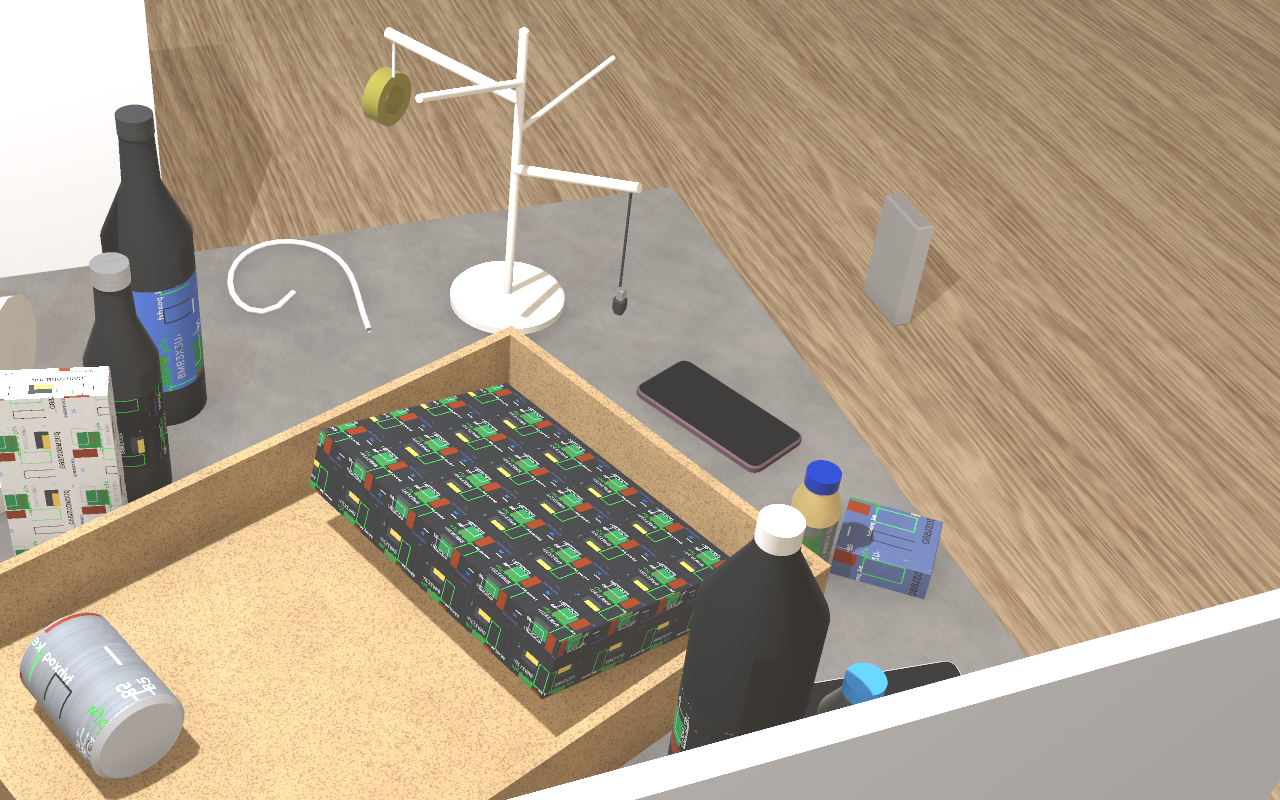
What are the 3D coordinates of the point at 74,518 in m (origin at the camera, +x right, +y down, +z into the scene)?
(-0.459, 0.096, 1.311)

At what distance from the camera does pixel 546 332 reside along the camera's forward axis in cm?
163.8

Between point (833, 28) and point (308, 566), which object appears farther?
point (833, 28)

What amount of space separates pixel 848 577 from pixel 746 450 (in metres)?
0.17

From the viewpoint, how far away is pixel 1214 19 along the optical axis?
441.2cm

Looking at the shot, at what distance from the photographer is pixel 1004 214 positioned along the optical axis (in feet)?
11.51

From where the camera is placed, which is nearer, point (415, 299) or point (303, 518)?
point (303, 518)

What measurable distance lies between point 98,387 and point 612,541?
0.42 meters

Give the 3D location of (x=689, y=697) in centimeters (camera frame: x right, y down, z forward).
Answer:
(3.3, 19.8, 107.7)

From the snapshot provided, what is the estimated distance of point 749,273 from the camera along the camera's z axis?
127.26 inches

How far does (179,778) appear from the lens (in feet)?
3.85

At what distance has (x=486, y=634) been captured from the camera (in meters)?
1.23

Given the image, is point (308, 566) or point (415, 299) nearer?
point (308, 566)

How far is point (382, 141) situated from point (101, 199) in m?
1.12

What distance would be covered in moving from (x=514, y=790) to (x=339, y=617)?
0.861 ft

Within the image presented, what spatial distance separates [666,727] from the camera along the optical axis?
1.25 m

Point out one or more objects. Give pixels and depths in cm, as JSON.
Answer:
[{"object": "phone", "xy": [719, 416], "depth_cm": 155.0}, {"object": "bottle", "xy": [752, 638], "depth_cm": 101.3}]

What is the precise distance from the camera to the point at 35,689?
116.8cm
